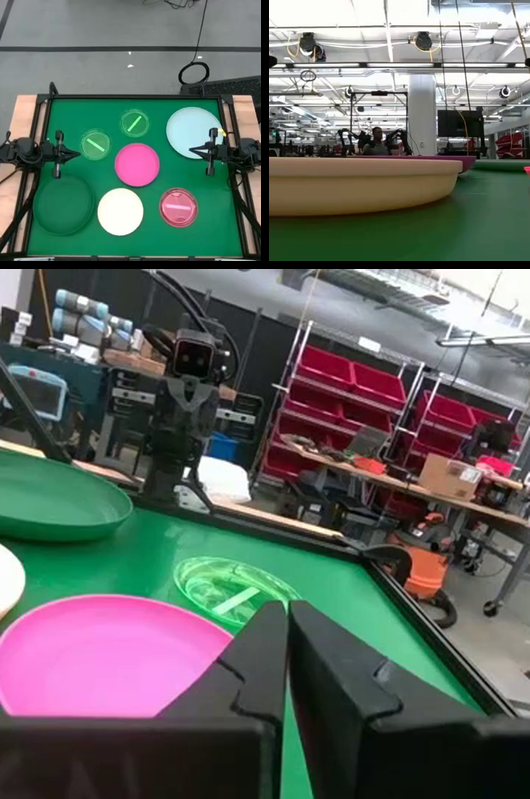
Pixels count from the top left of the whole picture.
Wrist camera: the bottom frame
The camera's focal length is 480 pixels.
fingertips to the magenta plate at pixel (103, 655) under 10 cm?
no
